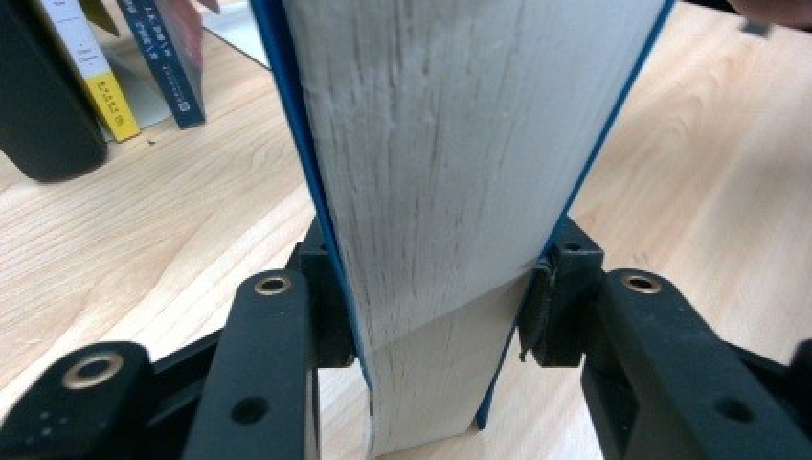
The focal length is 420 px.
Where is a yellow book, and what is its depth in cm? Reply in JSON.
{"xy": [79, 41], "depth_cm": 20.0}
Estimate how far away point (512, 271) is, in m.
0.08
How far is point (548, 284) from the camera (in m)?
0.08
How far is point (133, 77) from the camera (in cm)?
28.5
